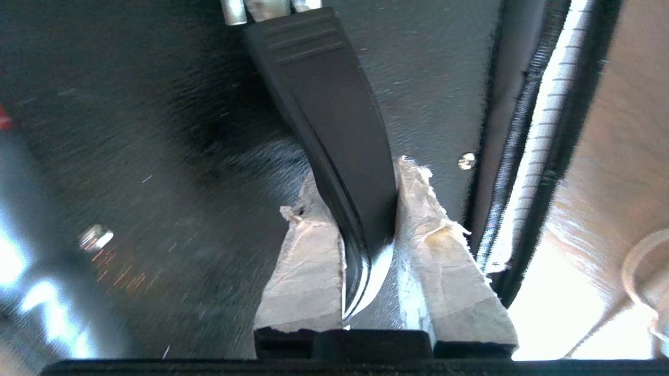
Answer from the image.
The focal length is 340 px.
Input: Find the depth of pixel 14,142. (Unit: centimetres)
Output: 21.3 centimetres or so.
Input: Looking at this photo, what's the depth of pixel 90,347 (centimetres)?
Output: Its depth is about 30.1 centimetres.
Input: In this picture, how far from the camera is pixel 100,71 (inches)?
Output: Pixel 100,71 sits about 8.2 inches away.
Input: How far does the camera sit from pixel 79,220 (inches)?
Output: Its depth is about 9.8 inches.
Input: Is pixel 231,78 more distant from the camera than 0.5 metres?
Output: no
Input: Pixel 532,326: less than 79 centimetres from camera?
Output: yes
